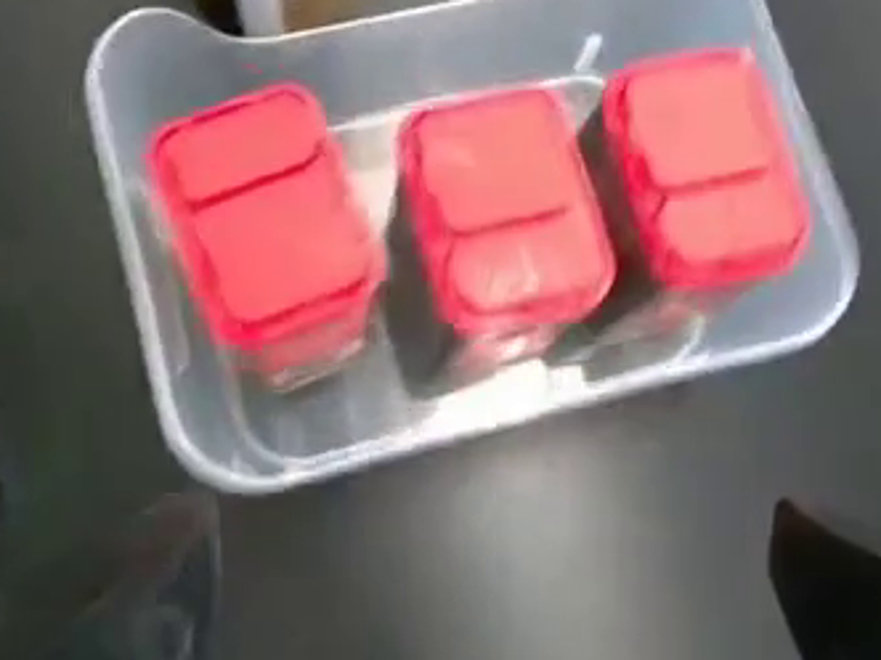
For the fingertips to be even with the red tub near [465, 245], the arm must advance 12.6 cm.
